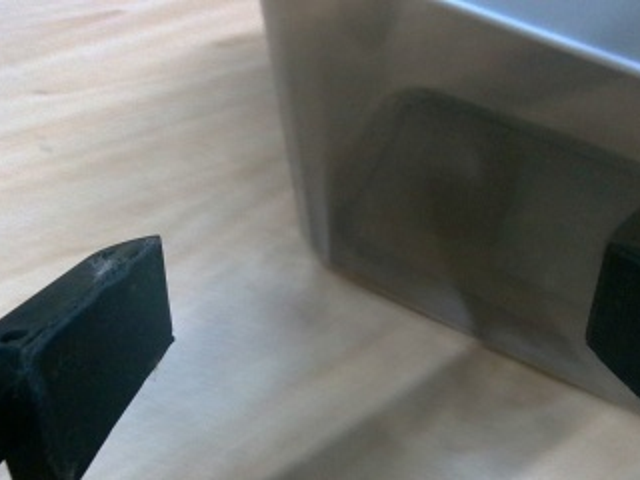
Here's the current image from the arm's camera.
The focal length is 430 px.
What's the distance to point (219, 293) from the camera position (millimetres)? Return JSON.
=> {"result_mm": 162}
Is point (181, 181) set back farther from the camera than point (479, 417)? Return JSON.
=> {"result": true}
Range to point (289, 295) (millimetres)? Return JSON.
=> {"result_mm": 162}
camera to point (83, 37) distance pls
I need it in millimetres. Return JSON.
=> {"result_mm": 237}
camera to point (461, 381) longer than camera to point (197, 183)? Return JSON.
=> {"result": false}
